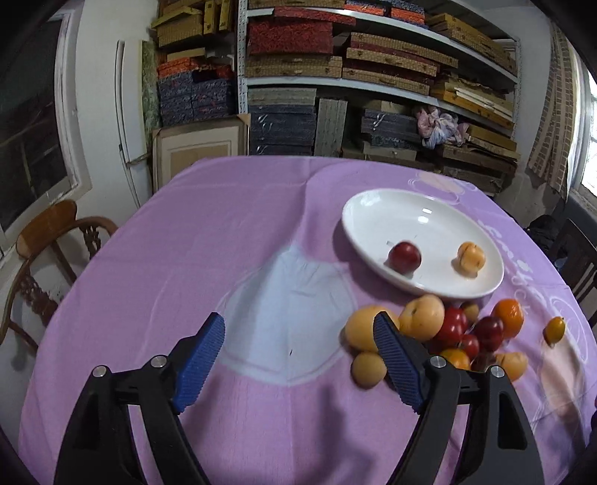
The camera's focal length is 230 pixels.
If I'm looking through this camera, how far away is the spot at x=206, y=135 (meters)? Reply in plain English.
From the viewpoint of this photo, the spot at x=206, y=135 is 1.13 m away.

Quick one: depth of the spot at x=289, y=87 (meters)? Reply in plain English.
The camera is separated from the spot at x=289, y=87 by 1.06 m.

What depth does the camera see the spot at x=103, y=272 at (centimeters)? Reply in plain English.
Measured from the camera, the spot at x=103, y=272 is 25 cm away.

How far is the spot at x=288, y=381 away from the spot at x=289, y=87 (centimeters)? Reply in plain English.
Straight-line distance, the spot at x=288, y=381 to the spot at x=289, y=87: 138 cm.

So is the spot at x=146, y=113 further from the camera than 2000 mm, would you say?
no

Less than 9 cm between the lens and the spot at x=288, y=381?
no

